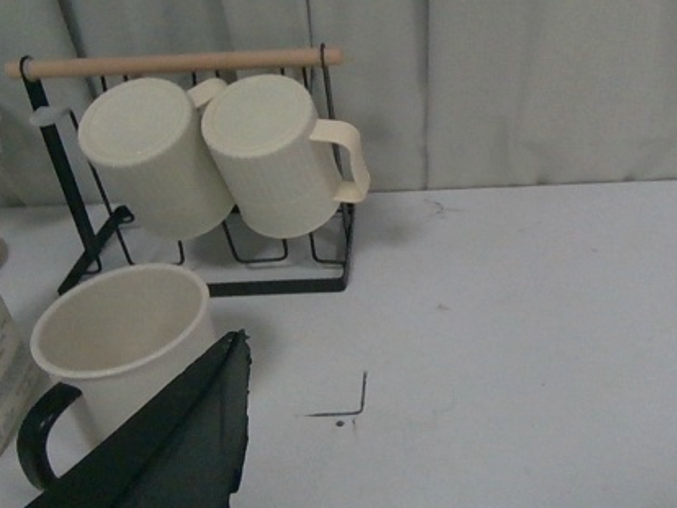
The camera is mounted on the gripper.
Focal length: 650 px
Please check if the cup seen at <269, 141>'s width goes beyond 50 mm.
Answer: Yes
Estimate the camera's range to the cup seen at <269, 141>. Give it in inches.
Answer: 16.4 in.
